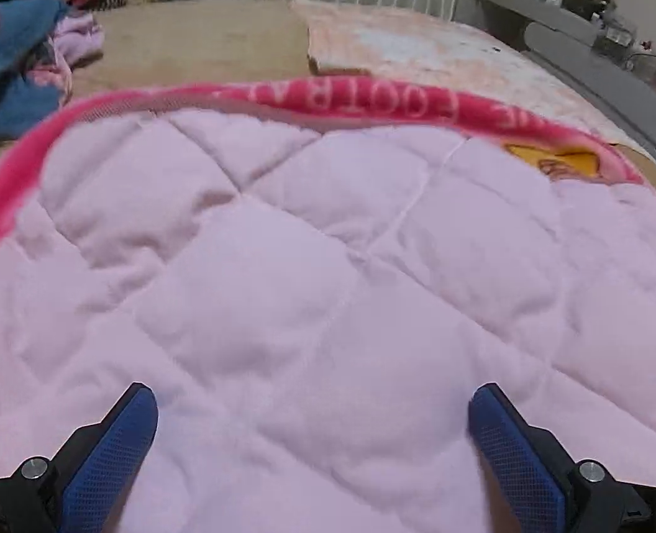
Length of the straight line joining the spot at pixel (520,282) and the spot at pixel (27,246) in centimeters? Just the number.
21.7

Give the depth of the spot at pixel (520,282) relative to the camera. (Unit: centimeters) Just the number.
13.3

Can you tell how far the spot at pixel (110,376) is from the camera in centimeters? Just the number.
10.5

Tell me how far into the scene the spot at pixel (379,54) sits, measured from the camera. (Unit: centimeters) Just the number.
66.2

Please identify which of the spot at pixel (580,25) and the spot at pixel (533,28) is nearest the camera.
spot at pixel (580,25)

